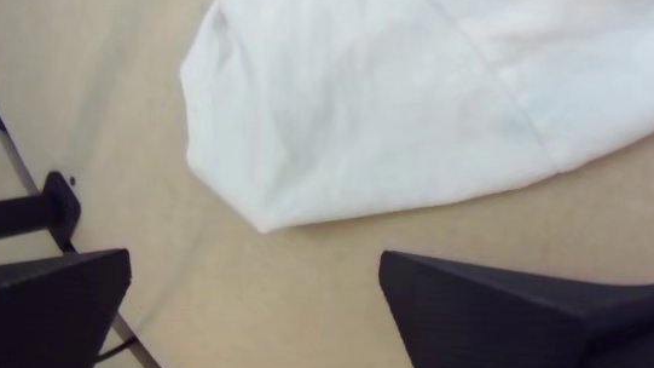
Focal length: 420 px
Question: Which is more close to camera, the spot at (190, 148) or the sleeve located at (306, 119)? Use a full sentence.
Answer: Looking at the spot at (190, 148) and the sleeve located at (306, 119), the camera sits closer to the sleeve located at (306, 119).

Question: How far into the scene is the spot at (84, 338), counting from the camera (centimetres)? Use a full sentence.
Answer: Along the camera's viewing axis, the spot at (84, 338) is 7.4 cm out.

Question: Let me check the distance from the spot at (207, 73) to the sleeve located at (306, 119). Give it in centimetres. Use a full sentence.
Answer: The distance separating the spot at (207, 73) and the sleeve located at (306, 119) is roughly 5.8 cm.

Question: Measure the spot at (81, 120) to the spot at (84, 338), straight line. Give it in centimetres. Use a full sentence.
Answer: A string stretched from the spot at (81, 120) to the spot at (84, 338) would measure 22.8 cm.

